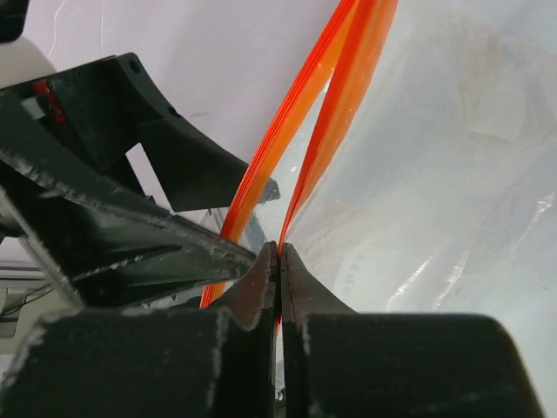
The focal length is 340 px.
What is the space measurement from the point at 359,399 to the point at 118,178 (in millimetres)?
213

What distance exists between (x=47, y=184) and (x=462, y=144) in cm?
34.2

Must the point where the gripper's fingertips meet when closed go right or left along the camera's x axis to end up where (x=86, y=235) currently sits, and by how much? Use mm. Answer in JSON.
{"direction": "left", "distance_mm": 89}

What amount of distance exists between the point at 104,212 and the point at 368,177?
0.333m

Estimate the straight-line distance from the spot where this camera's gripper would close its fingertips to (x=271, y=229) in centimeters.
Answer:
41.0

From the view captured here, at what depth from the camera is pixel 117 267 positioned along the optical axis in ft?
0.525

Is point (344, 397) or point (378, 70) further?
point (378, 70)

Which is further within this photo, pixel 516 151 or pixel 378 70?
pixel 378 70

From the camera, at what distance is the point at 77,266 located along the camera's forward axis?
0.509ft

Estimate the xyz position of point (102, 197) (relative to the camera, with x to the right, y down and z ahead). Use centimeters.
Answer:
(-7.5, -0.6, 14.0)

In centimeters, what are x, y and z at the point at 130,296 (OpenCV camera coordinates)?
(-7.4, 4.1, 16.5)

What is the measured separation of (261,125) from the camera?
24.63 inches

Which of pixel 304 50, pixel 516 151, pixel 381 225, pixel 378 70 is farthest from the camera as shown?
pixel 304 50

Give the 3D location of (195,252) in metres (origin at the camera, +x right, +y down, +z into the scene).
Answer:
(-0.040, 0.019, 0.154)

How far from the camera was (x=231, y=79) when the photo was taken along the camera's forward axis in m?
0.546

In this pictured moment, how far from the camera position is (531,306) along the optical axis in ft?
0.882

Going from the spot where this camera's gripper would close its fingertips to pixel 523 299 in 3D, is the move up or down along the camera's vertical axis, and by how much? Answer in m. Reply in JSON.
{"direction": "down", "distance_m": 0.054}

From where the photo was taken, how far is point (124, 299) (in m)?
0.164

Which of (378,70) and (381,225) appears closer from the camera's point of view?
(381,225)

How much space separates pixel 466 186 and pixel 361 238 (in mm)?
131

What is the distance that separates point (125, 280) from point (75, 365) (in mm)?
149

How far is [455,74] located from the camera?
35.2 cm

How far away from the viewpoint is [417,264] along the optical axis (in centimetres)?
35.0

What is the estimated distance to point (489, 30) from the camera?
13.06 inches

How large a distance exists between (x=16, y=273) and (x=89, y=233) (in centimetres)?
63.2

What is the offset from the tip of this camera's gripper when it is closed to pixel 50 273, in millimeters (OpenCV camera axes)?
(-103, 11, 1)

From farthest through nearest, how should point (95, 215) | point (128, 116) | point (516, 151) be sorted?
point (516, 151), point (128, 116), point (95, 215)
